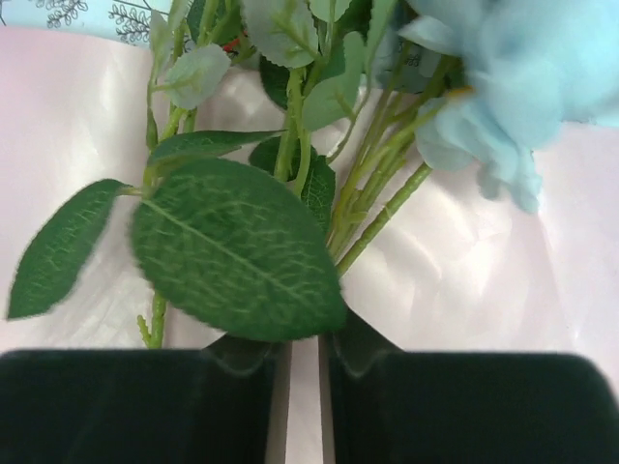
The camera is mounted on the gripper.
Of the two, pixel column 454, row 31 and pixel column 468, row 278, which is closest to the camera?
pixel column 454, row 31
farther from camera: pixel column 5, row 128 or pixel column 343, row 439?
pixel column 5, row 128
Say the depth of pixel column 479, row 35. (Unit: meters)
0.099 meters
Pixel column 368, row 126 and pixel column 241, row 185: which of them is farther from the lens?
pixel column 368, row 126
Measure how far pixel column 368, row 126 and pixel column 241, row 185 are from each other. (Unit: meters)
0.083 meters
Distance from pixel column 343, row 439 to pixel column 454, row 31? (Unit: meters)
0.106 meters
